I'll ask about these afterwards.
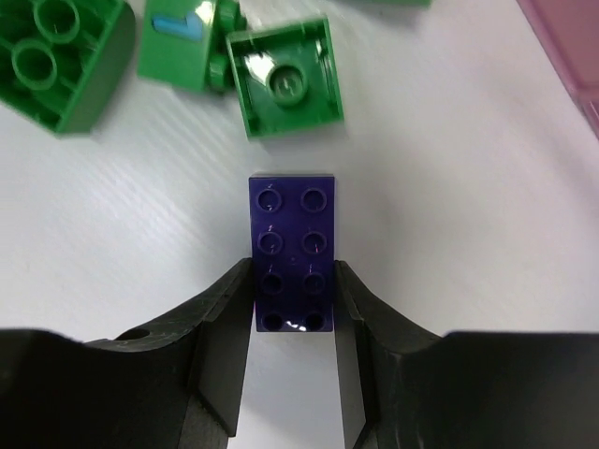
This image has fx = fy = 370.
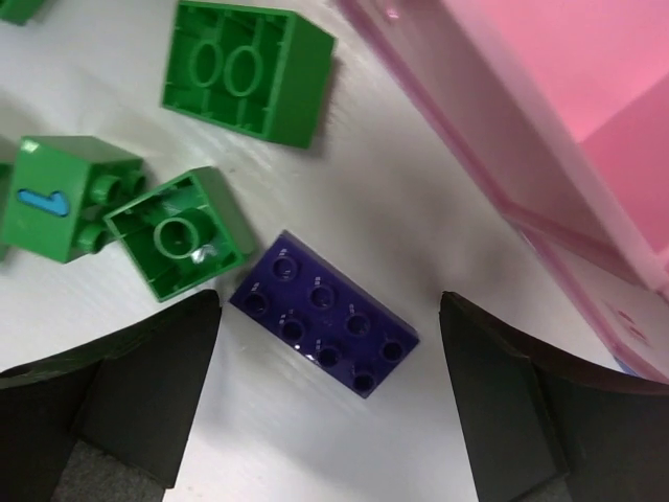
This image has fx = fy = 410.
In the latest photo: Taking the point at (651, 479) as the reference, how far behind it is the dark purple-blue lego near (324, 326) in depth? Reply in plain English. The dark purple-blue lego near (324, 326) is 94 millimeters farther back.
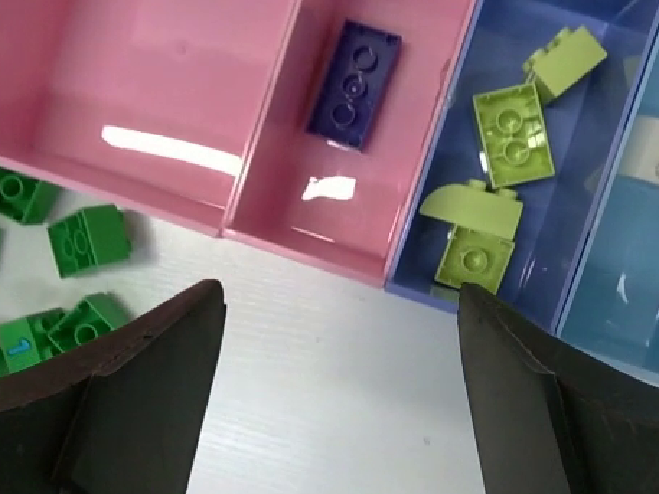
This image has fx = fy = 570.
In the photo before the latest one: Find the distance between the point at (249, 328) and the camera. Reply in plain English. Approximately 155 millimeters.
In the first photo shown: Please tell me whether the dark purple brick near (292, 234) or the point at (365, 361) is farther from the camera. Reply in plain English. the dark purple brick near (292, 234)
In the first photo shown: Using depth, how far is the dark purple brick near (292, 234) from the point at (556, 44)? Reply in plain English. I'd say 117 millimeters.
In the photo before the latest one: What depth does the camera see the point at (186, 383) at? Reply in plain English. Somewhere near 119 millimeters.
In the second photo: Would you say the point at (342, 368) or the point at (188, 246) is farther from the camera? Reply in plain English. The point at (342, 368) is the more distant one.
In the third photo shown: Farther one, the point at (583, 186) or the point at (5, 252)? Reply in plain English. The point at (5, 252) is the farther one.
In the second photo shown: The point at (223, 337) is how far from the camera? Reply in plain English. Looks like 156 millimeters.
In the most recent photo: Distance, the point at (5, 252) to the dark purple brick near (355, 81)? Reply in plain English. Roughly 228 millimeters.
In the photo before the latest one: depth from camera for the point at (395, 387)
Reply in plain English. It's 161 millimeters away.
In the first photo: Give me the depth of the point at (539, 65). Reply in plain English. Its depth is about 134 millimeters.
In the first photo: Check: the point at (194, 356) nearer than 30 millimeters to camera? No
